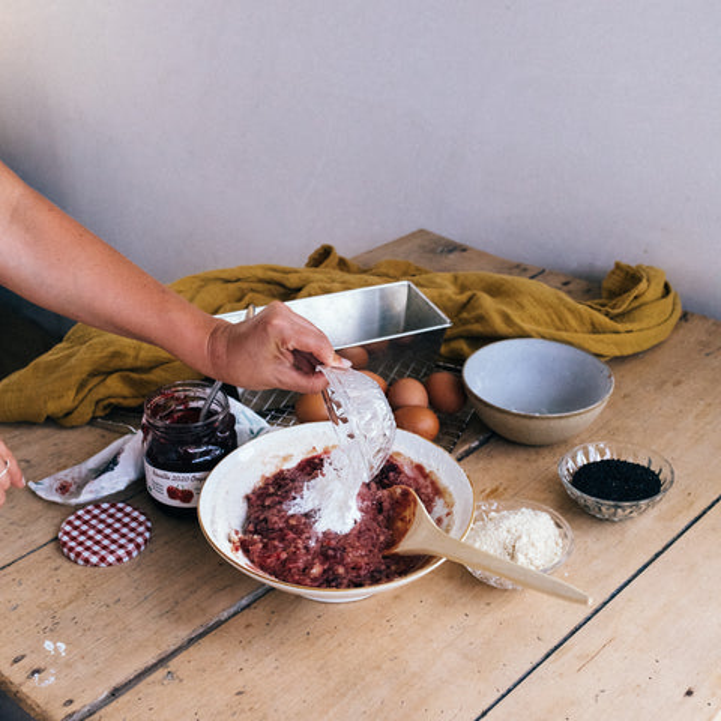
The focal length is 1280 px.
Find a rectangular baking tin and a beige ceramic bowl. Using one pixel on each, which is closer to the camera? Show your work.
Rectangular baking tin: pixel (370, 314), depth ≈ 141.6 cm
Beige ceramic bowl: pixel (289, 455), depth ≈ 120.0 cm
Comparison: 120.0 < 141.6
Answer: beige ceramic bowl
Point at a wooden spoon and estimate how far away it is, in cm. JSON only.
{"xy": [452, 549], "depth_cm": 104.6}
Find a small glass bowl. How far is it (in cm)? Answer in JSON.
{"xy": [621, 455], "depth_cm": 125.3}
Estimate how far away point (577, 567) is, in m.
1.13
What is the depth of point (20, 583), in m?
1.11
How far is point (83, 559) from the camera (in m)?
1.12
